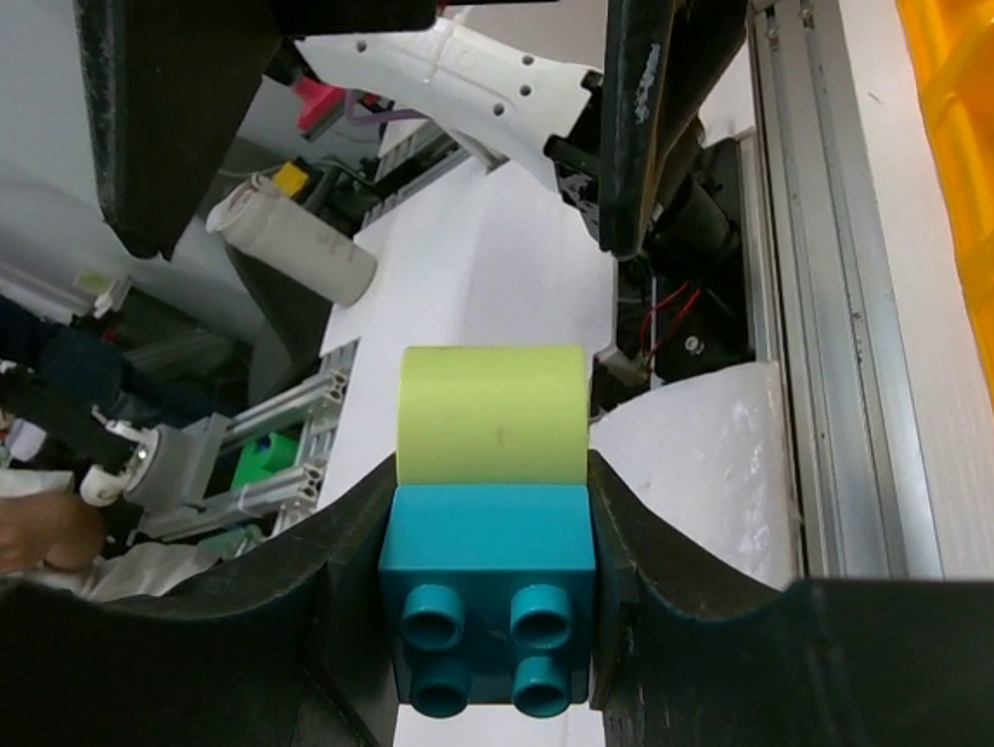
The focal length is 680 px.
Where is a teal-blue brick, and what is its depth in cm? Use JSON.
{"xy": [485, 565], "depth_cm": 9.6}
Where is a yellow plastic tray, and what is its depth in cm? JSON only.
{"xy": [982, 23], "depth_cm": 32.9}
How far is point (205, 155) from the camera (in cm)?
12.5
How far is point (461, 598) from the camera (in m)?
0.097
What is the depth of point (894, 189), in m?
0.416
